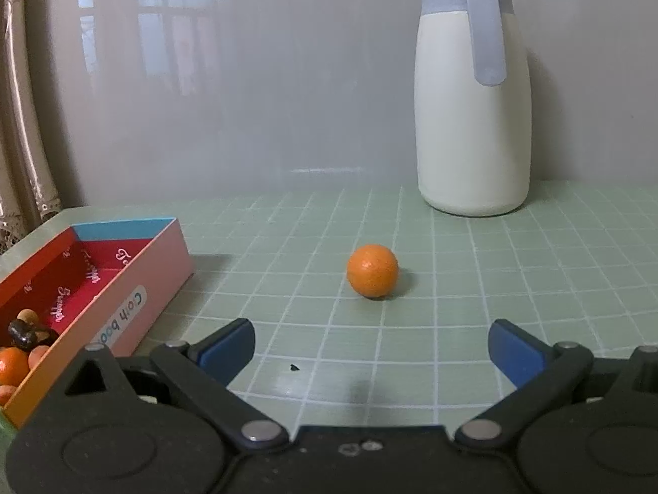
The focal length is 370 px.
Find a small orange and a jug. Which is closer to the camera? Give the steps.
Small orange: pixel (371, 270), depth ≈ 26.4 cm
Jug: pixel (480, 98), depth ≈ 32.2 cm
Depths: 26.4 < 32.2
Answer: small orange
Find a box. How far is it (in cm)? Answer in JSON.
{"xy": [118, 302], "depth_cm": 21.9}
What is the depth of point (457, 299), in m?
0.270
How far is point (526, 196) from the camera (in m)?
0.397
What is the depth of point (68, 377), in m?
0.062
